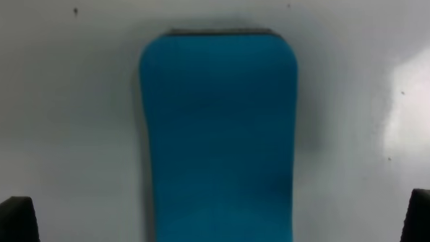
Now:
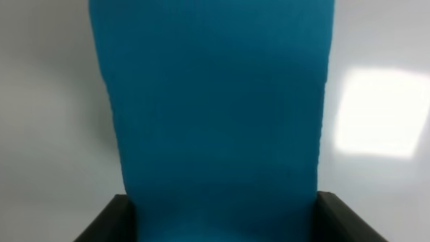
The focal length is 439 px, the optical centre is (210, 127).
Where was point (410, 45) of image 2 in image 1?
out of view
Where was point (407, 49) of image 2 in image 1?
out of view
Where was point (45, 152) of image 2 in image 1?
out of view
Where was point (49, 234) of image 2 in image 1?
out of view
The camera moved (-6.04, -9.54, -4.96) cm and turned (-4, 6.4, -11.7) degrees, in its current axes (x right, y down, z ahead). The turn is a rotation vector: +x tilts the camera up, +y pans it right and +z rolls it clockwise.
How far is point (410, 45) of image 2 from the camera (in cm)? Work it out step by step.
Match in image 1: out of view, so can't triangulate
Depth ≈ 19.4 cm
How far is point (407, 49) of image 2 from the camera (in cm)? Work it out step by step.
Match in image 1: out of view, so can't triangulate
Depth ≈ 19.5 cm
